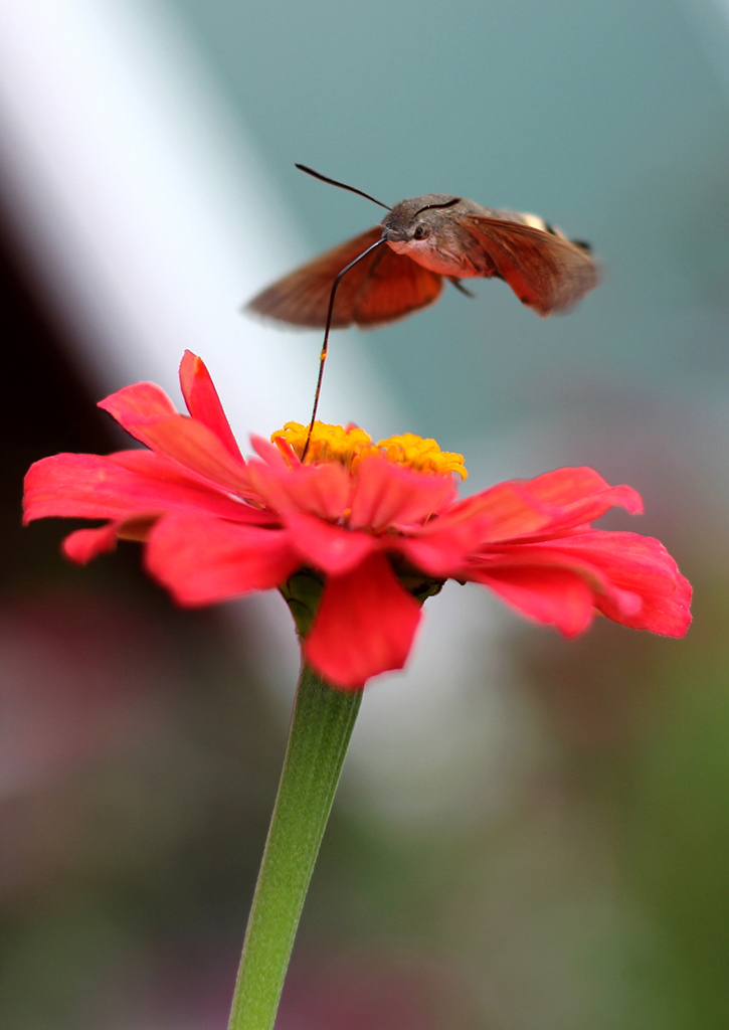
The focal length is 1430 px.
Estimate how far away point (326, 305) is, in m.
0.203
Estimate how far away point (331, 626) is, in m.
0.130
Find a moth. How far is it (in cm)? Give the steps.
Location: (429, 261)
Edge pixels: (250, 301), (587, 245)
Size in the image = sqrt((587 - 250)^2 + (301 - 245)^2) = 342 px
Real size ≈ 4.5 cm
Distance from the camera = focal length * real size / size in the image = 1430 * 4.5 / 342 = 18.8 cm
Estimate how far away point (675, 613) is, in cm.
15.3
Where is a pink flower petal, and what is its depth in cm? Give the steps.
Location: (123, 489)
Edge pixels: (26, 481), (268, 516)
Size in the image = sqrt((268 - 26)^2 + (516 - 481)^2) = 245 px
Real size ≈ 2.6 cm
Distance from the camera = focal length * real size / size in the image = 1430 * 2.6 / 245 = 15.2 cm
